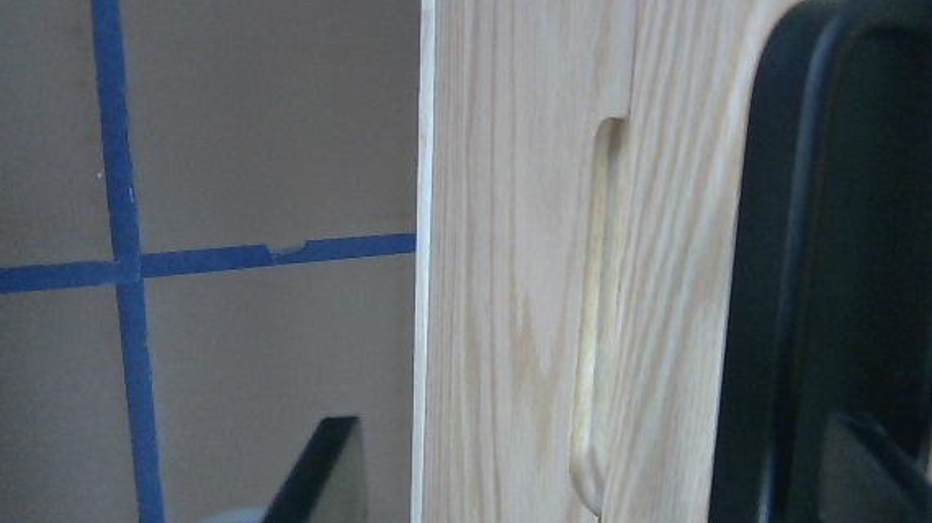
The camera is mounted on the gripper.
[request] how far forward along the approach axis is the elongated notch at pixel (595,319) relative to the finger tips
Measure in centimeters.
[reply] Approximately 8.0 centimeters.
